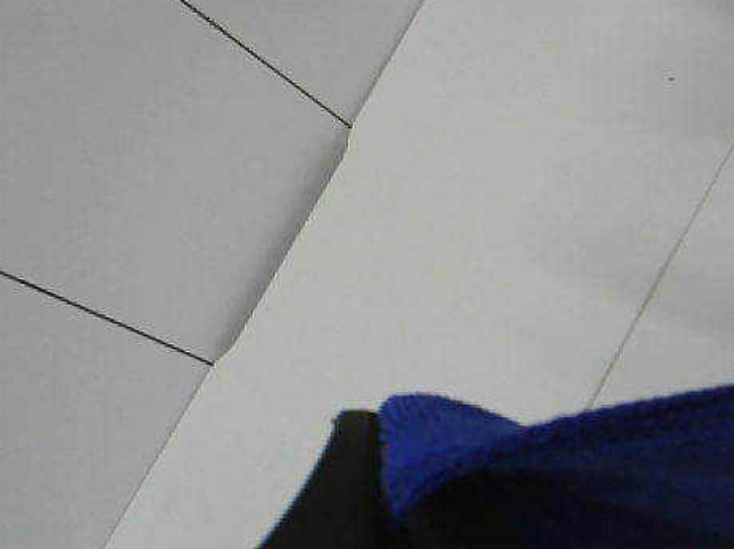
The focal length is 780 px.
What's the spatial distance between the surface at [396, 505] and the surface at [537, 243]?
approximately 70.6 cm
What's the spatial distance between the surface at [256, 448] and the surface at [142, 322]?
approximately 24.8 cm
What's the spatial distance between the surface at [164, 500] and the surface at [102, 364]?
approximately 20.2 cm
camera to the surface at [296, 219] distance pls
approximately 115.4 cm
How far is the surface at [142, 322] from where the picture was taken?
approximately 107.5 cm
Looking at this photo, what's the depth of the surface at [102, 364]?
approximately 106.0 cm
